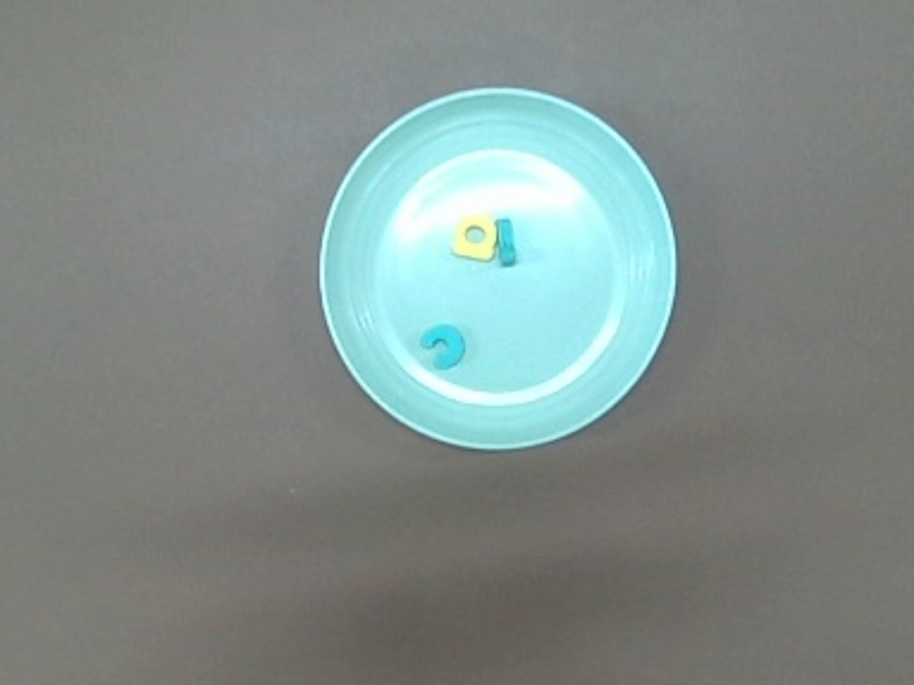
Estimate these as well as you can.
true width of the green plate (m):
0.195
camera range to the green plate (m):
0.536
